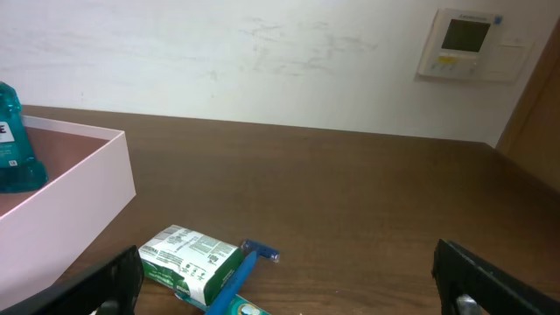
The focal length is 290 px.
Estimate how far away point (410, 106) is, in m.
0.622
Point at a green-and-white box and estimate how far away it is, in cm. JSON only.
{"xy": [191, 262], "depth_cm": 24.8}
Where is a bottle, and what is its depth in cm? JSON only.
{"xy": [24, 178], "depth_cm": 34.1}
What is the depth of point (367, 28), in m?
0.538
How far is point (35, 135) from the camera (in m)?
0.317
